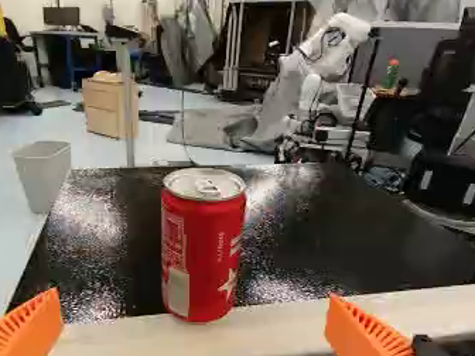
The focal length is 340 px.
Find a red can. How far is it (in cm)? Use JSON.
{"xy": [204, 201], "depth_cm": 20.4}
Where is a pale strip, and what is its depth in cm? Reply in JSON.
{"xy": [125, 352], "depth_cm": 23.3}
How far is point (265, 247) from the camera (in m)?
0.356
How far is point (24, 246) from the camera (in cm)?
174.4
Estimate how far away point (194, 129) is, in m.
3.736
